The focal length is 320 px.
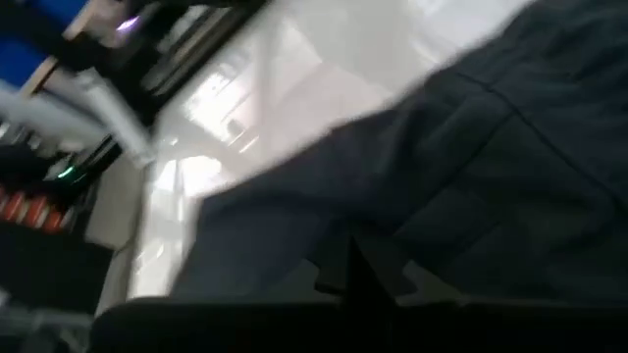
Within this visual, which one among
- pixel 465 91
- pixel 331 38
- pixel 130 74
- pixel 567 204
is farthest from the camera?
pixel 130 74

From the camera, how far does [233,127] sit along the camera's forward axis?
1.064 ft

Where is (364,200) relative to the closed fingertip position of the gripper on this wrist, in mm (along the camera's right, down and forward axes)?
(12, -7, 53)

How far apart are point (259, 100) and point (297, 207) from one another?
17.0 centimetres

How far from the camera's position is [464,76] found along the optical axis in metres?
0.177

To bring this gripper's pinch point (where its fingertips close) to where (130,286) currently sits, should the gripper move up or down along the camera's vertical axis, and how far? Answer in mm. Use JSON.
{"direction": "down", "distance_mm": 82}

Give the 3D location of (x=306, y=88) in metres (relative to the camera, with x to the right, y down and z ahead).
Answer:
(-0.011, -0.078, 0.276)

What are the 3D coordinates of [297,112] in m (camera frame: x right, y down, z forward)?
(-0.018, -0.055, 0.266)

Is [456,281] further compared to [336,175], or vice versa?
[336,175]

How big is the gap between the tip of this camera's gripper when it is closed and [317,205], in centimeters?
6.9

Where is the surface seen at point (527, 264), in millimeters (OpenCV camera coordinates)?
(79, 33, 120)

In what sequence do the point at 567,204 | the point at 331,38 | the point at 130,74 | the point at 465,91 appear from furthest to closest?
1. the point at 130,74
2. the point at 331,38
3. the point at 465,91
4. the point at 567,204

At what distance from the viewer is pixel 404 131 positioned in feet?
0.556

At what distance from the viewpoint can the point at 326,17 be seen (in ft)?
1.040

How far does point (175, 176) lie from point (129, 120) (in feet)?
0.483

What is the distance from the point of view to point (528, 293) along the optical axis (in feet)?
0.377

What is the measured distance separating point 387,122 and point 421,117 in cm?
2.0

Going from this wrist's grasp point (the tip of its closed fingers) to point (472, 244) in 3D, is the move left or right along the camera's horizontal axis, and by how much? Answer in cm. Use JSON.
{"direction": "right", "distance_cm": 5.3}

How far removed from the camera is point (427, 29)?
21.7cm

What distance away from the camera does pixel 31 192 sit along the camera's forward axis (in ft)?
1.723

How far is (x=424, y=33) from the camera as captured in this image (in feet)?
0.712

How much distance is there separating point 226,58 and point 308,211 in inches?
13.08

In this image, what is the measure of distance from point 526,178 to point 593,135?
0.030 meters

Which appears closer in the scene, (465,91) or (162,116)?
(465,91)

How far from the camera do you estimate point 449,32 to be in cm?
20.3

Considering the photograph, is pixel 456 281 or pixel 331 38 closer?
pixel 456 281

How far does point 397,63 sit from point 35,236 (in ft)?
8.562
